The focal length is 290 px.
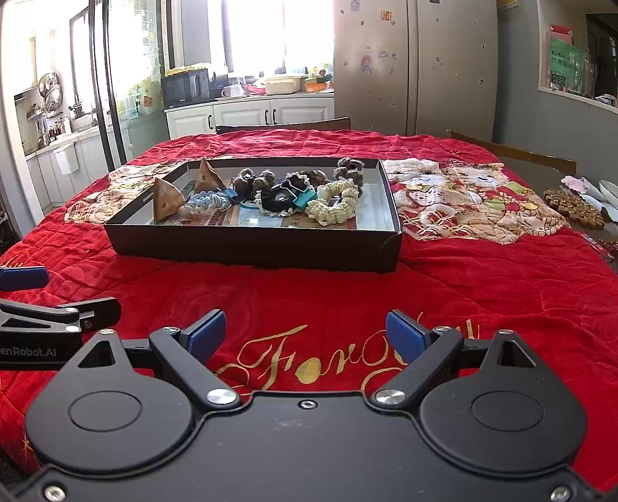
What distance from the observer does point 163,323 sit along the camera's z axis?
20.5cm

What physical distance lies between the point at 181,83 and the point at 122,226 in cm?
211.9

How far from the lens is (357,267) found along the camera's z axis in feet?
0.82

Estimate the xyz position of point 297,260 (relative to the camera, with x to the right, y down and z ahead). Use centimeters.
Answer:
(-0.8, 1.5, 25.7)

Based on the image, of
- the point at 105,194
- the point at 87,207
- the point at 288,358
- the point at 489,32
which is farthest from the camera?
the point at 489,32

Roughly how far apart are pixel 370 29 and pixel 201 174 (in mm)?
1339

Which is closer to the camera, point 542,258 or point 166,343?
point 166,343

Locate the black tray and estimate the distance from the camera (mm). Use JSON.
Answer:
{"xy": [254, 245], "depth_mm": 255}

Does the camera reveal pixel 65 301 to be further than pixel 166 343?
Yes

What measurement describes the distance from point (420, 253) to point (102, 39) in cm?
221.7

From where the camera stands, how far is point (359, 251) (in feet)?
0.80

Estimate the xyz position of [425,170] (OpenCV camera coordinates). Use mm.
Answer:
(211, -130, 472)

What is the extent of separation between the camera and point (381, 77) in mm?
1280

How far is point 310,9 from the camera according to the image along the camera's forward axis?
1720 millimetres

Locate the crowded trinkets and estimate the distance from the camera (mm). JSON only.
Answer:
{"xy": [293, 192], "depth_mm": 342}

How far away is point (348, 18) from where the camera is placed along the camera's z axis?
1129mm

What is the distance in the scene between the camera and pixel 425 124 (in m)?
1.36

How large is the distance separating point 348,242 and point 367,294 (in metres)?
0.05

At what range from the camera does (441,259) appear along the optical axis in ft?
0.84
